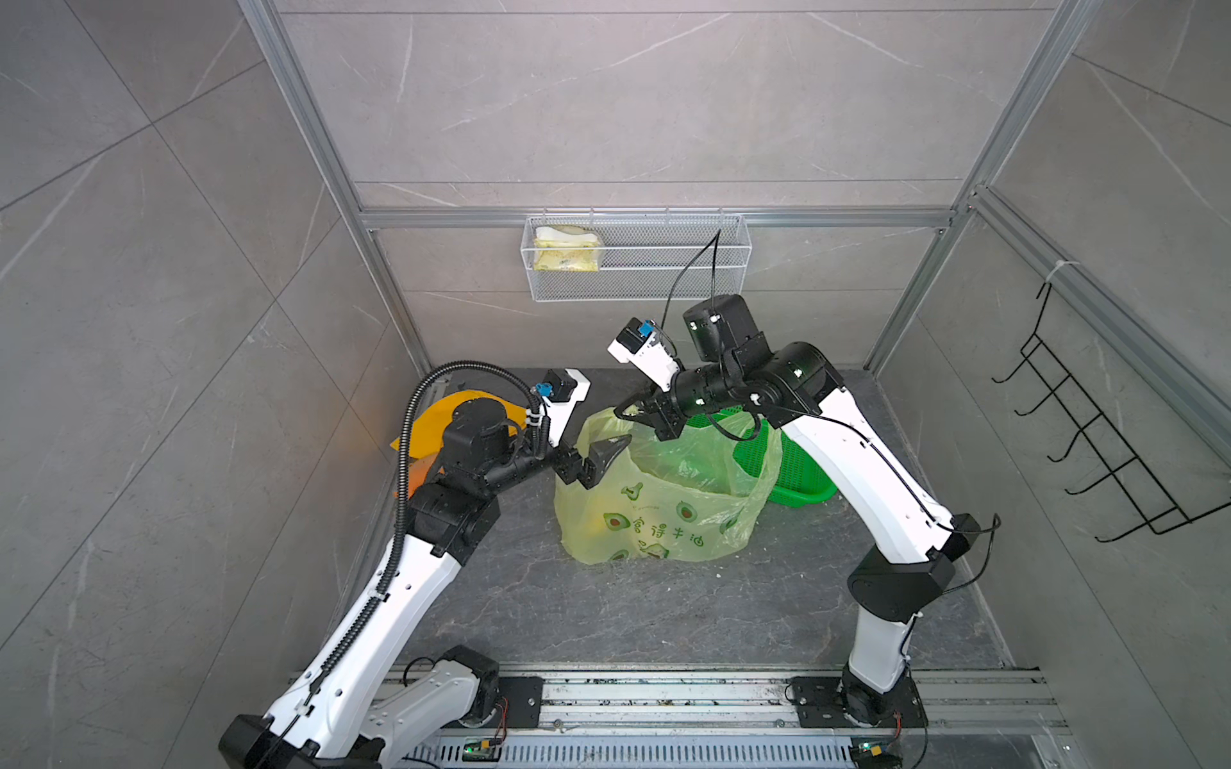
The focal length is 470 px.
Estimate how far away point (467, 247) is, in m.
1.00
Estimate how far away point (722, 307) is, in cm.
48.8
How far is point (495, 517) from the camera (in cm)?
52.7
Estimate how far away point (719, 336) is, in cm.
50.8
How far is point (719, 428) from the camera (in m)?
0.59
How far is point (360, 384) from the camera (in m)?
0.98
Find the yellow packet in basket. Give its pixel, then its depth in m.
(549, 254), 0.880 m
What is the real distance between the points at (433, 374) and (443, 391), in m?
0.79
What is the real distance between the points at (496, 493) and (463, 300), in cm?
70.4
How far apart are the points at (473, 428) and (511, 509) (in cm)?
53.8
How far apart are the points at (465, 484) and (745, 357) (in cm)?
33.6
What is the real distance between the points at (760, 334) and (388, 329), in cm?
91.7
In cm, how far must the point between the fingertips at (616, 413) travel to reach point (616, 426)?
2.0
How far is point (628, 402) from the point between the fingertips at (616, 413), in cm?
4.1
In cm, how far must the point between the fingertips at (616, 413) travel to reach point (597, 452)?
10.3
